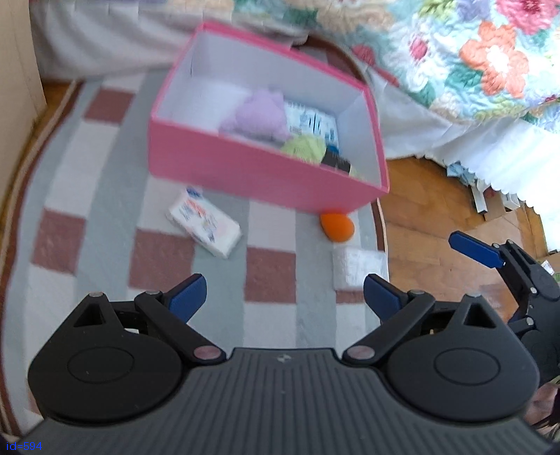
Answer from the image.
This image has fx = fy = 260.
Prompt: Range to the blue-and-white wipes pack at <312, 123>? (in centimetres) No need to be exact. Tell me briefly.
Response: It's about 42 cm away.

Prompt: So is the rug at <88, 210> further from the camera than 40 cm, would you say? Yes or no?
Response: no

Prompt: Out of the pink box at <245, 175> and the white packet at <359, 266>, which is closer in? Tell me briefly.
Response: The pink box is nearer the lens.

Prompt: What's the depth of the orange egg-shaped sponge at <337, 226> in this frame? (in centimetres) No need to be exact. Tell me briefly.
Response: About 36 cm.

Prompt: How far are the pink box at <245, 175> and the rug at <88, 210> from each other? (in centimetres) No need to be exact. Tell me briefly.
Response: ~19 cm

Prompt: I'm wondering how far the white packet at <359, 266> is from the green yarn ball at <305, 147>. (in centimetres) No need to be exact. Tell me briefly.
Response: Approximately 18 cm.

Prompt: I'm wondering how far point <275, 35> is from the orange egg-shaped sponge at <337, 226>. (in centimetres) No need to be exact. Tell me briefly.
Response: It's about 33 cm.

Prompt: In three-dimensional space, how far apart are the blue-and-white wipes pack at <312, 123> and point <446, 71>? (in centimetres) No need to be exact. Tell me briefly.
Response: 27 cm or so.

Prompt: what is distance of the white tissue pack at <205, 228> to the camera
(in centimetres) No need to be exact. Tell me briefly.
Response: About 28 cm from the camera.

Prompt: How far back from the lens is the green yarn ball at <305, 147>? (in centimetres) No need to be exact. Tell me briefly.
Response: Maybe 32 cm.

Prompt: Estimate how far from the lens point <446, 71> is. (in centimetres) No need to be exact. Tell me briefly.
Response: Point <446, 71> sits about 33 cm away.

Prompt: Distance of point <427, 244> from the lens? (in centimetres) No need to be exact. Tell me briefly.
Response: I'd estimate 50 cm.

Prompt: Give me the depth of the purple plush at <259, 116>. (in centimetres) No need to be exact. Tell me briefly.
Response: I'd estimate 35 cm.

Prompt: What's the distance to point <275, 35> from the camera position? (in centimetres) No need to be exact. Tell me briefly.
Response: About 36 cm.

